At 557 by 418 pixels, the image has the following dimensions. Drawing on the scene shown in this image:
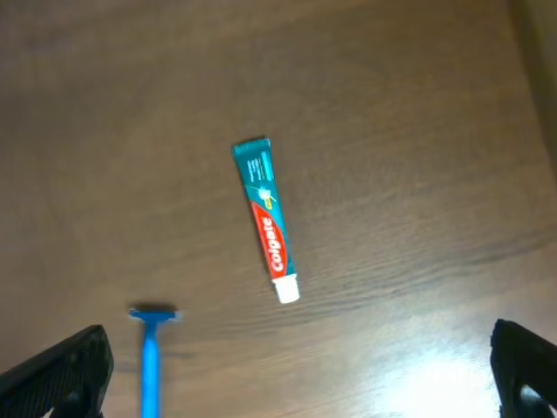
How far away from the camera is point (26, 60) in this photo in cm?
36.0

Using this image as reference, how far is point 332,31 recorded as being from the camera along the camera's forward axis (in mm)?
360

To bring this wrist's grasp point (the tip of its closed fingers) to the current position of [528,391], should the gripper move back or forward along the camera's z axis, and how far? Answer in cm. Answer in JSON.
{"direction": "back", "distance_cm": 2.1}

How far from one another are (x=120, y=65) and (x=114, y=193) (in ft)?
0.398

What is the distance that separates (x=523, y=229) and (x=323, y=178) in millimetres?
201

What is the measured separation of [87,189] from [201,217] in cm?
10.9

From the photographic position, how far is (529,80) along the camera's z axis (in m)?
0.358

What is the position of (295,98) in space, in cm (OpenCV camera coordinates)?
(1.6, -10.5, 35.7)

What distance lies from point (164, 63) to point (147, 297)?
0.220 m

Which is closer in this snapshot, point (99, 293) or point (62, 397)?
point (62, 397)

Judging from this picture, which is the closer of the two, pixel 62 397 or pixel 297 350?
pixel 62 397

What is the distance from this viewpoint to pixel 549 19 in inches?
14.20

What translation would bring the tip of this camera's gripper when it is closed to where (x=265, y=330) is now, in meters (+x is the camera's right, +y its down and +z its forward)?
(-0.015, 0.078, 0.255)

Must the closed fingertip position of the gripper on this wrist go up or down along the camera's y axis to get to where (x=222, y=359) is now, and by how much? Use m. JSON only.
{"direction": "down", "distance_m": 0.104}

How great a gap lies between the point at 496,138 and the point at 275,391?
1.049ft

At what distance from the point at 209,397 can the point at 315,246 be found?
0.555 feet

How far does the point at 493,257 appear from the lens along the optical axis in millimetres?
353

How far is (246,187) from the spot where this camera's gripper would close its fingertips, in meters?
0.256

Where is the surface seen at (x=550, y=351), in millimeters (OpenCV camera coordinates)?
(54, 28, 73)

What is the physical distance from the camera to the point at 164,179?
35.4cm

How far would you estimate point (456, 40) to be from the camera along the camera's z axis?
36.0cm

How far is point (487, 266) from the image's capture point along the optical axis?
0.353 meters

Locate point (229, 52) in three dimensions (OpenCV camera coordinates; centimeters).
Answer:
(-4.7, -14.9, 35.9)

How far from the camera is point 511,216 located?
1.162ft

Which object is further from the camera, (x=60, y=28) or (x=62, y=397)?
(x=60, y=28)
